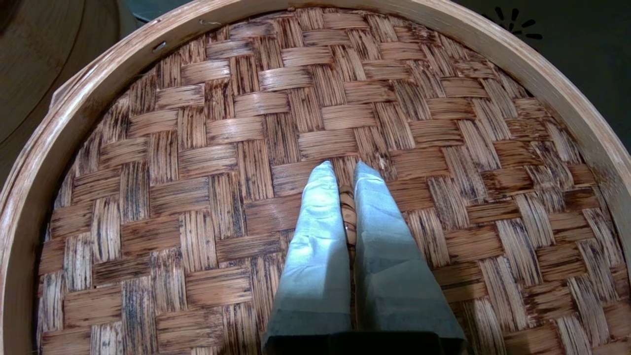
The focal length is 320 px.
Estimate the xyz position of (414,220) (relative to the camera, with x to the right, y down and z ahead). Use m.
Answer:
(0.042, 0.018, 0.136)

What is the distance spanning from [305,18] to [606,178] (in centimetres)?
16.6

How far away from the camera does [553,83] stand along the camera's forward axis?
0.503 ft

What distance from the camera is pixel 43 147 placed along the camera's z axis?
0.135 m

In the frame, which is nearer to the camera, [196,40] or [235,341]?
[235,341]

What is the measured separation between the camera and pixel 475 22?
16.3 cm

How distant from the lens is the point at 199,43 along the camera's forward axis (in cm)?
16.6

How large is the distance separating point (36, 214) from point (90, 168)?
27 millimetres

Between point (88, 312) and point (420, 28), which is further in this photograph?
point (420, 28)

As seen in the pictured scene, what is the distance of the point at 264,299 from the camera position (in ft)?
0.409

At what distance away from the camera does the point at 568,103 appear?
0.493ft

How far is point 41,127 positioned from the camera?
0.451ft

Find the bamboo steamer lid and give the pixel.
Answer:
(197, 148)

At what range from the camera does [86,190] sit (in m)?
0.140

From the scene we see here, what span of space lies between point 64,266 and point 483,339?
173mm

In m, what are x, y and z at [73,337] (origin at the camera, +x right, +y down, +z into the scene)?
(-0.095, 0.062, 0.123)
